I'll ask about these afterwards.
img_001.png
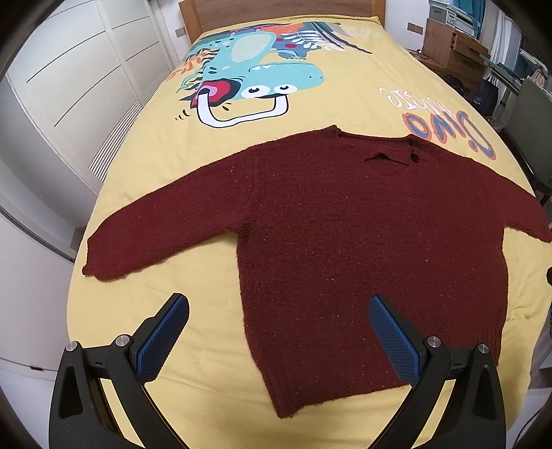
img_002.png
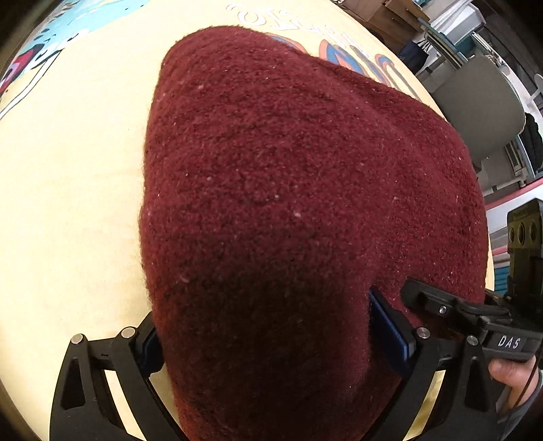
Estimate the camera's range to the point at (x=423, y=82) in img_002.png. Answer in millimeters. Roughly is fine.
1169 millimetres
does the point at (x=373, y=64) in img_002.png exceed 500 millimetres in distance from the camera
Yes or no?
no
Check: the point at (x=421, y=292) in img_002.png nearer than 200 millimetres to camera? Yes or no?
yes
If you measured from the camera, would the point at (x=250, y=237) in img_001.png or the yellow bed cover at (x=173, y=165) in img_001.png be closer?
the point at (x=250, y=237) in img_001.png
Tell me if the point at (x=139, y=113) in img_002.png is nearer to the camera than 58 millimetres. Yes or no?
no
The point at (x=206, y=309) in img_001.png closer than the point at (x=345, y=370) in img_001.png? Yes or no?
no
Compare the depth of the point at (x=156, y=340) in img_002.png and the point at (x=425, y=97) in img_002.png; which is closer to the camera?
the point at (x=156, y=340) in img_002.png
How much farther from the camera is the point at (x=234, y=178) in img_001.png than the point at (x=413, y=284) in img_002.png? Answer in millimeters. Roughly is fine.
215 millimetres
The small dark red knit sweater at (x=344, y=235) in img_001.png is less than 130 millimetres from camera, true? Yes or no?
no
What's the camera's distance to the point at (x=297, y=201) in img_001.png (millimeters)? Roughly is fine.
305 millimetres
